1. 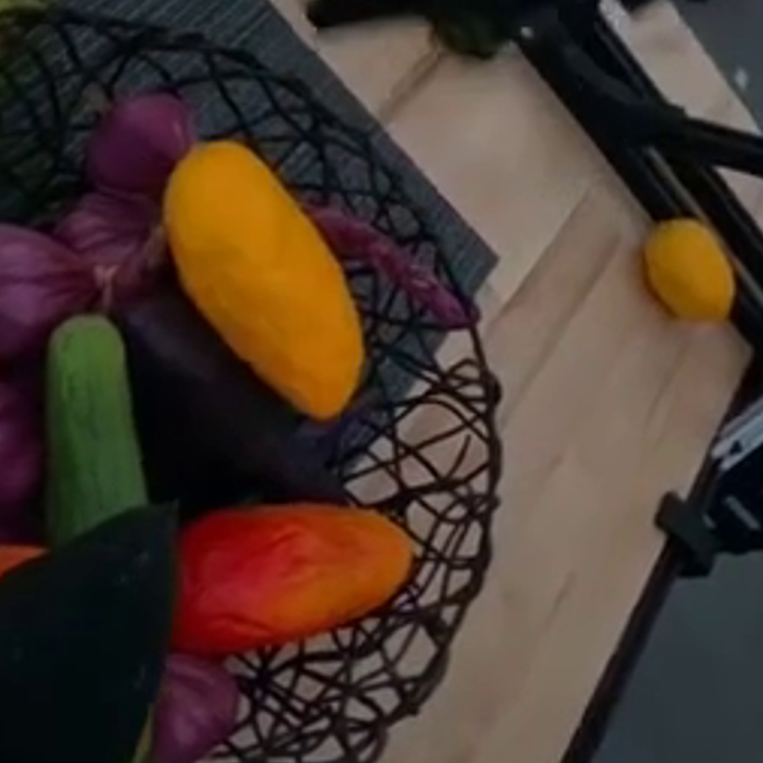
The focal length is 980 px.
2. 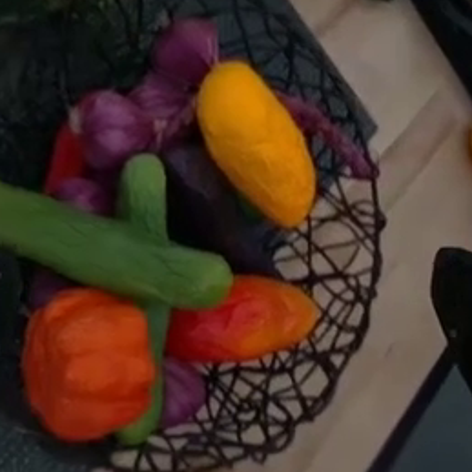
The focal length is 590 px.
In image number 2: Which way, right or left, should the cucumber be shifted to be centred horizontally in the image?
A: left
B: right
B
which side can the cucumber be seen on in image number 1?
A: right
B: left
B
